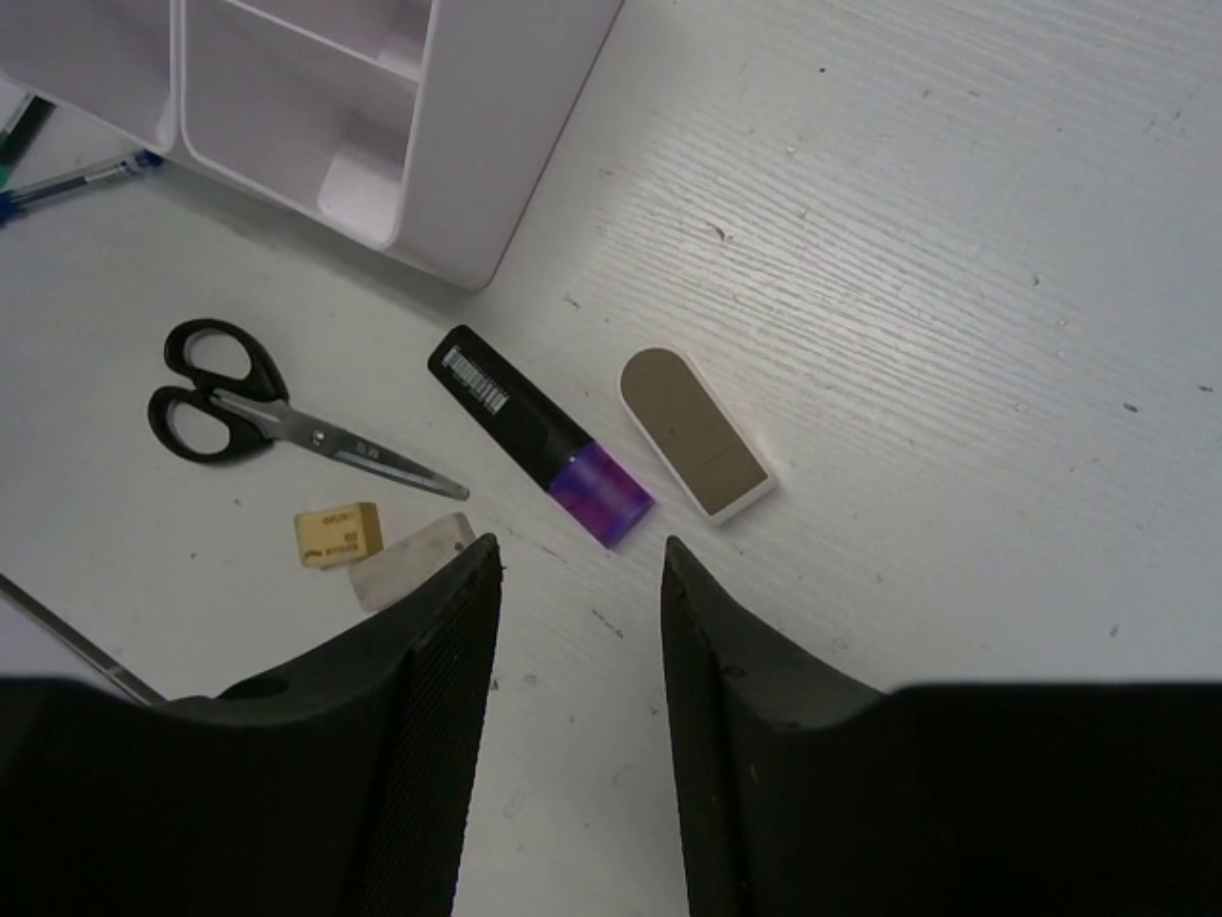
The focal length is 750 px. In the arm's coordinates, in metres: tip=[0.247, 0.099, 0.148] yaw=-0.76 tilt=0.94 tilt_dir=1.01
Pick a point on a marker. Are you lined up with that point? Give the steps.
Marker: at (541, 438)
Where the gripper would land if it went straight down: (690, 523)
Gap right in the picture ≈ -0.054 m
Gap up in the picture ≈ 0.032 m
Picture right, in the arm's axes = (cos(yaw), sin(yaw)) = (cos(-0.76), sin(-0.76)) = (0.725, -0.689)
Picture up, in the arm's axes = (-sin(yaw), cos(yaw)) = (0.689, 0.725)
Move = gap right × picture right + gap up × picture up = -0.054 × (0.725, -0.689) + 0.032 × (0.689, 0.725) = (-0.017, 0.060) m
Target = tip + move = (0.247, 0.099) + (-0.017, 0.060) = (0.230, 0.159) m
Length of the move = √((-0.017)² + 0.060²) = 0.062 m
Lined up (within 0.02 m)? 0.062 ≥ 0.02, so no
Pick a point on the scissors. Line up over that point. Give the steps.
Scissors: at (252, 409)
Where the gripper would land if it went straight down: (690, 523)
Gap right in the picture ≈ -0.193 m
Gap up in the picture ≈ 0.045 m
Picture right, in the arm's axes = (cos(yaw), sin(yaw)) = (cos(-0.76), sin(-0.76)) = (0.725, -0.689)
Picture up, in the arm's axes = (-sin(yaw), cos(yaw)) = (0.689, 0.725)
Move = gap right × picture right + gap up × picture up = -0.193 × (0.725, -0.689) + 0.045 × (0.689, 0.725) = (-0.109, 0.166) m
Target = tip + move = (0.247, 0.099) + (-0.109, 0.166) = (0.138, 0.265) m
Length of the move = √((-0.109)² + 0.166²) = 0.199 m
Lined up to begin with (within 0.02 m)? 0.199 ≥ 0.02, so no
